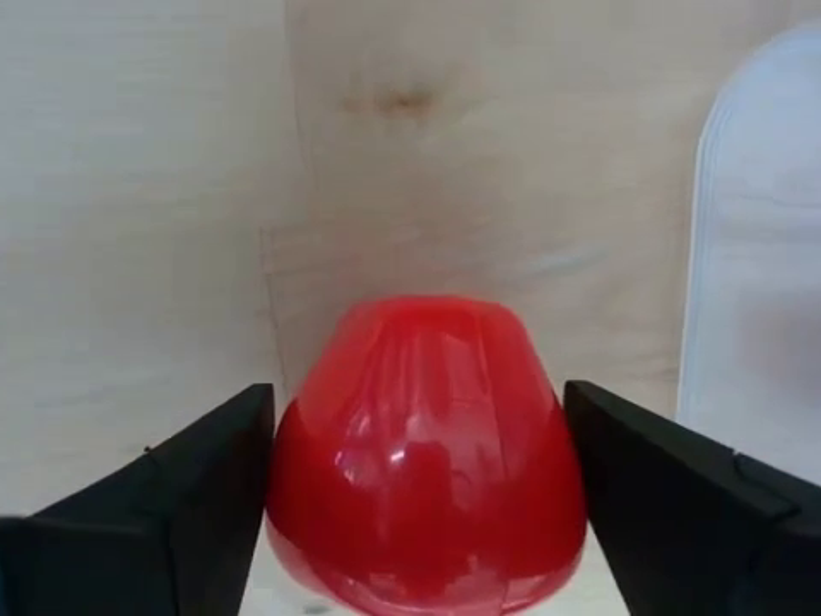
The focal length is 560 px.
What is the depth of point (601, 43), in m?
0.107
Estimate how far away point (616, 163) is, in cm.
11.6
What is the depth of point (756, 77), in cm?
11.2
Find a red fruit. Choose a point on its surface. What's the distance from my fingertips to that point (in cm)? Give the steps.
Where the fingertips would meet: pixel (419, 405), depth ~ 10.9 cm
Red fruit: pixel (428, 515), depth ~ 7.7 cm
Ahead = object depth - fingertip depth = 7.7 - 10.9 = -3.2 cm
Right of the fingertips ~ -0.2 cm
Down from the fingertips ~ 1.0 cm
Total distance = sqrt(ahead**2 + right**2 + down**2) = sqrt((-3.2)**2 + (-0.2)**2 + 1.0**2) = 3.4 cm
